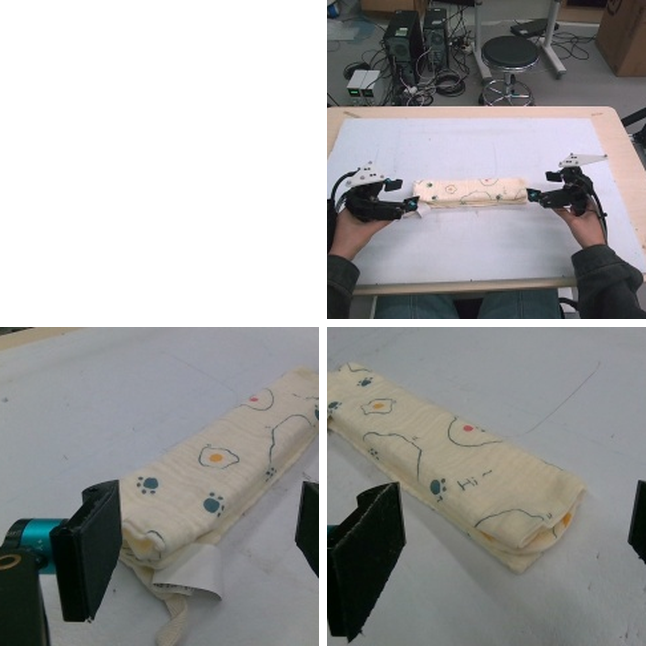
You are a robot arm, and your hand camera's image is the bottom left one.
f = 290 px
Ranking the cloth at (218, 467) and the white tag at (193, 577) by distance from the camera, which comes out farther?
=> cloth
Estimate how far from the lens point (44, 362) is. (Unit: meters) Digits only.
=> 0.333
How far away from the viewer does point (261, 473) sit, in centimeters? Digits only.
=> 20.7
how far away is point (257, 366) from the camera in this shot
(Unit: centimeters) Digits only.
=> 35.9
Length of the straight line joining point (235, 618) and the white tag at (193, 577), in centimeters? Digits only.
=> 3.5
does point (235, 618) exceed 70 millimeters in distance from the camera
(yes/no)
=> yes
